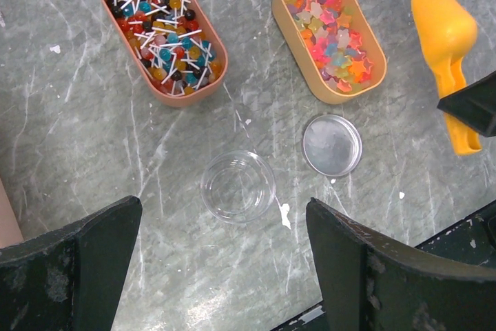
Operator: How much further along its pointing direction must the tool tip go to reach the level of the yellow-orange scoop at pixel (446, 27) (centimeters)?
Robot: About 25.4 centimeters.
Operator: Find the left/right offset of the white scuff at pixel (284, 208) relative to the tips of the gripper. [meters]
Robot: My estimate is 0.072 meters right.
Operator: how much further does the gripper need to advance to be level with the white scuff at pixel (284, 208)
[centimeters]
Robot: 12.6 centimeters in the pointing direction.
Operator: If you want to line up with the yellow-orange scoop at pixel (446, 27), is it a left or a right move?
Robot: Easy: right.
